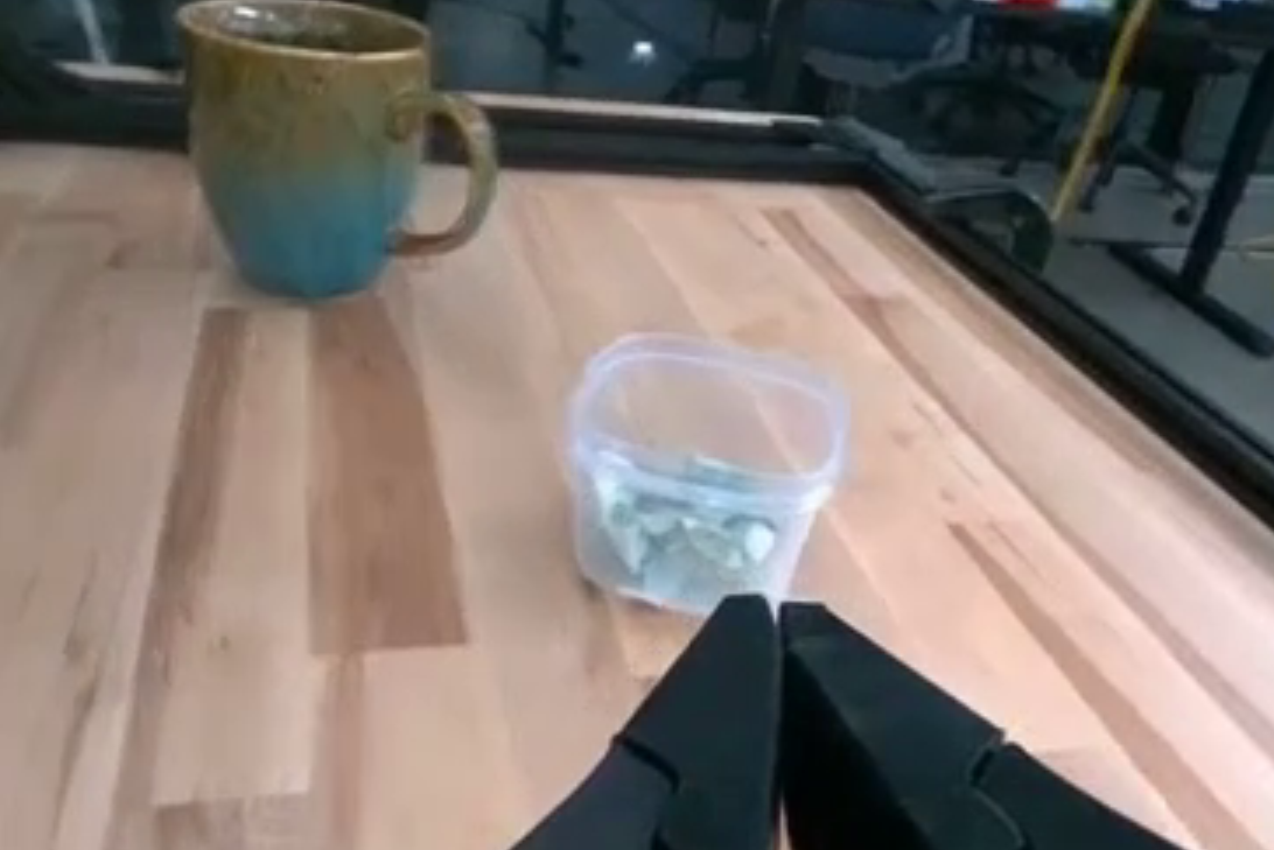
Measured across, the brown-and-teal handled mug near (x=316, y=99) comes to 121 millimetres.
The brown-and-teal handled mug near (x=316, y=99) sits 441 millimetres from the camera.
